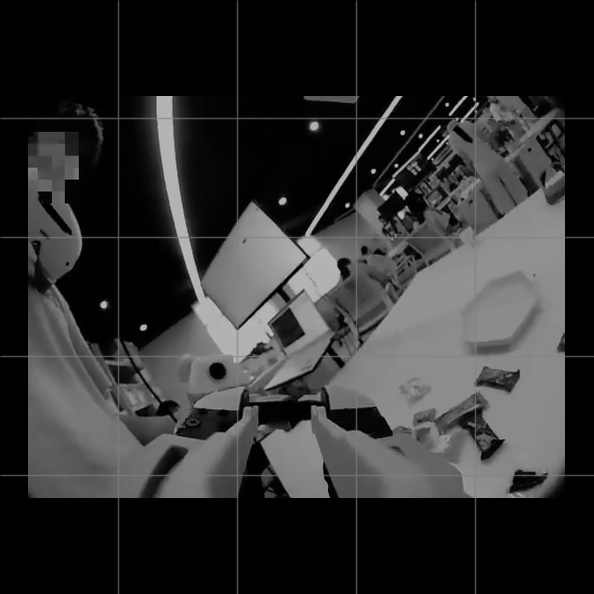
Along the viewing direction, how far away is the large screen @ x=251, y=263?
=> Roughly 93cm.
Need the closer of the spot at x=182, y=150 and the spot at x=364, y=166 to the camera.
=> The spot at x=182, y=150.
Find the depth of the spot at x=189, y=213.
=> Roughly 254cm.
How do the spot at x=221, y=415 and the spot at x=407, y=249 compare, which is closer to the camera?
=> The spot at x=221, y=415.
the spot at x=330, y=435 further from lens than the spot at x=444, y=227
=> No.
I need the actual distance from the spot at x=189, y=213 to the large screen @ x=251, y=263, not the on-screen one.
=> Roughly 232cm.
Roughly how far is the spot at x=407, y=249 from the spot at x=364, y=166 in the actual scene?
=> Roughly 284cm.
